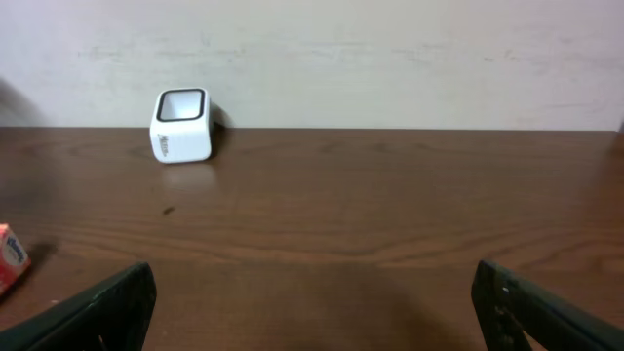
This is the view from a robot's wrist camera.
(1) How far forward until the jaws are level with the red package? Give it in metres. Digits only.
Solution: 0.169
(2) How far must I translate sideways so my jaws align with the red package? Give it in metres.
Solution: 0.283 to the left
